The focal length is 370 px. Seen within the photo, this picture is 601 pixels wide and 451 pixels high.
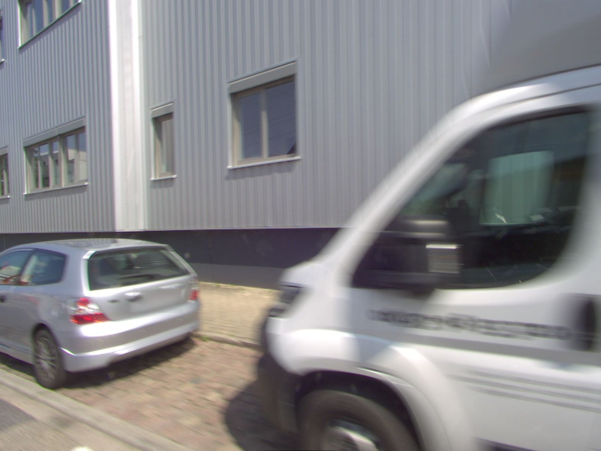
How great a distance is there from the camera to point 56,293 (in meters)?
3.67

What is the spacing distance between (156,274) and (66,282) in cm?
85

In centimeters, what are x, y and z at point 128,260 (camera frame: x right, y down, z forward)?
(-241, 48, 518)

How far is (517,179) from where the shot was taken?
1471 mm

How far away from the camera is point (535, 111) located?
1.50 metres

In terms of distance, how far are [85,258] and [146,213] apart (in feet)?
21.6

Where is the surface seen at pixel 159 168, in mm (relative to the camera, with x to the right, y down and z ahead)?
(-3803, -1464, 9964)

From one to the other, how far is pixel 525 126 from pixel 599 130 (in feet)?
0.79

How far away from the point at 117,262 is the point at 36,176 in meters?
11.3

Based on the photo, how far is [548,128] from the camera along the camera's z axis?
57.7 inches

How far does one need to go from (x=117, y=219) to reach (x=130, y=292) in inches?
261

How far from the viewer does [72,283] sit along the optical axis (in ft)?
11.8

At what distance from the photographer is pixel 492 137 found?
1596 millimetres

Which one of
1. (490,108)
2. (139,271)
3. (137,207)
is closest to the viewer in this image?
(490,108)

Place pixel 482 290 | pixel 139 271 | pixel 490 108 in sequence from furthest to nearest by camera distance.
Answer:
pixel 139 271 → pixel 482 290 → pixel 490 108

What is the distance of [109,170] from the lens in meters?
9.78

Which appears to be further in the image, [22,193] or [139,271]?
[22,193]

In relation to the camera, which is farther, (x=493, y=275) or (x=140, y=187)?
(x=140, y=187)

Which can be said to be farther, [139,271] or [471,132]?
[139,271]

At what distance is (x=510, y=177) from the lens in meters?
1.57

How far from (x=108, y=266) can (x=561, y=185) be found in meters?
5.25

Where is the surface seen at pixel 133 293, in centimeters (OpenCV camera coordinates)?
(-169, 67, 374)

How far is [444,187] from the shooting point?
1.68m
